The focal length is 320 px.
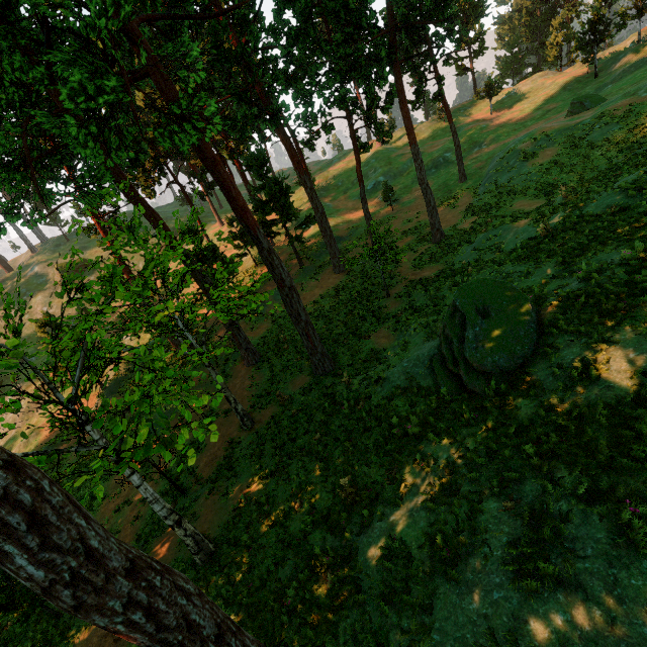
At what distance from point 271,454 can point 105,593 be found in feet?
34.0

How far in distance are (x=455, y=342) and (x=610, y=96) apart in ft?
128

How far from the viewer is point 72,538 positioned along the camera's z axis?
3.95m

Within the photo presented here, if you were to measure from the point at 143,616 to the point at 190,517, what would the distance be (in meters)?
10.6

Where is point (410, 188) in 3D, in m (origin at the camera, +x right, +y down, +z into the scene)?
(11.37, -17.55, 42.06)

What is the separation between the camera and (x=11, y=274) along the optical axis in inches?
2665

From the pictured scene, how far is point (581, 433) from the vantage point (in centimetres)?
679

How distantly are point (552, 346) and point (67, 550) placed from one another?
11110mm

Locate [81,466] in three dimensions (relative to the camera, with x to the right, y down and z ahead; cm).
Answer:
(-1682, 994, 2247)

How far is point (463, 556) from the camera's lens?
6594 mm

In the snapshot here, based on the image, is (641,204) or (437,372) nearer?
(437,372)

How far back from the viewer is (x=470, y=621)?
5688 mm

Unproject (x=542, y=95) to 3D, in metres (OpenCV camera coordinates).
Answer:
(29.77, -31.01, 44.00)

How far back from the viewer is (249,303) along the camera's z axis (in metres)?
13.0

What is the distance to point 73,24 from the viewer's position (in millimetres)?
8531

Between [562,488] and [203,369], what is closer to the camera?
[562,488]

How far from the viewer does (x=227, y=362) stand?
23.7m

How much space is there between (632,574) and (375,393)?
349 inches

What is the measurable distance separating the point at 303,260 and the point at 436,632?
31.6 meters

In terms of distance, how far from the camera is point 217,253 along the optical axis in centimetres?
3023

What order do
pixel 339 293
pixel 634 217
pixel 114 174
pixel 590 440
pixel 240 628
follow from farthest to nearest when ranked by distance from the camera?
pixel 339 293 → pixel 114 174 → pixel 634 217 → pixel 590 440 → pixel 240 628

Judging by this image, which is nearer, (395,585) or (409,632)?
(409,632)

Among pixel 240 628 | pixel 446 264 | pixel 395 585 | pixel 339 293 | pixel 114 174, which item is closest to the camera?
pixel 240 628
